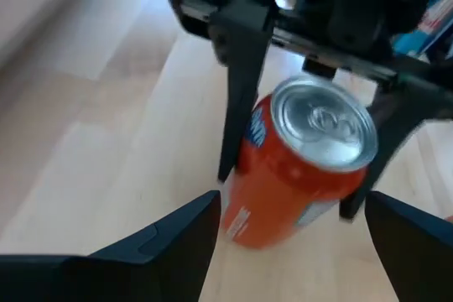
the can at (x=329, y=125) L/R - Right.
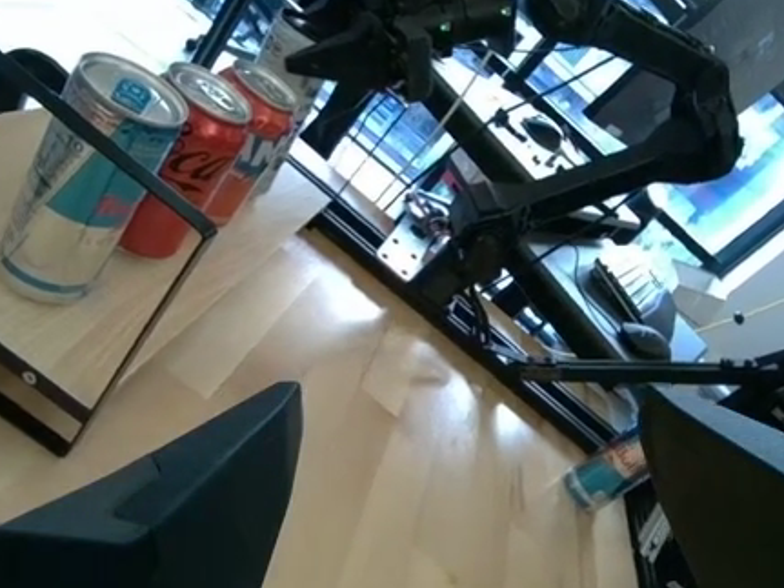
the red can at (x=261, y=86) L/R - Left.
